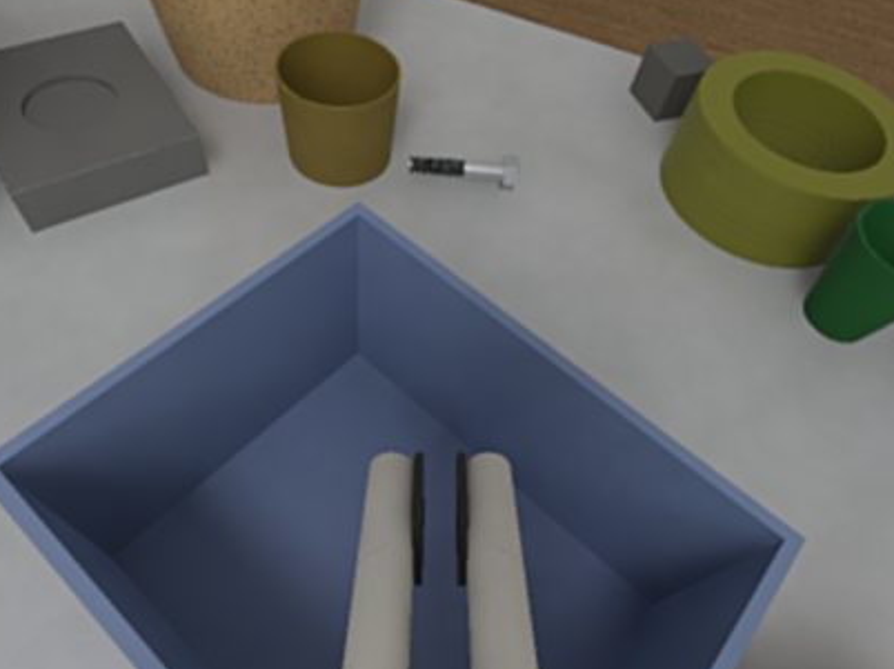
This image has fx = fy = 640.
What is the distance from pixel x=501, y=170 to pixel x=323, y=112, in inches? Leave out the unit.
4
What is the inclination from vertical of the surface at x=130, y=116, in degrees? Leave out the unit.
89
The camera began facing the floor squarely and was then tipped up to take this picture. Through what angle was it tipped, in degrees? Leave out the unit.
35
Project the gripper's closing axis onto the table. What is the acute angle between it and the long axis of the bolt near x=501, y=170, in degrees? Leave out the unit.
0
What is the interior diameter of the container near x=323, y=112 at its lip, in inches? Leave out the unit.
2
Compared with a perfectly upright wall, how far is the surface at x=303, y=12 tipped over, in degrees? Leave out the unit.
6
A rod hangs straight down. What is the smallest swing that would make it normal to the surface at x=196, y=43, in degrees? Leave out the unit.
82
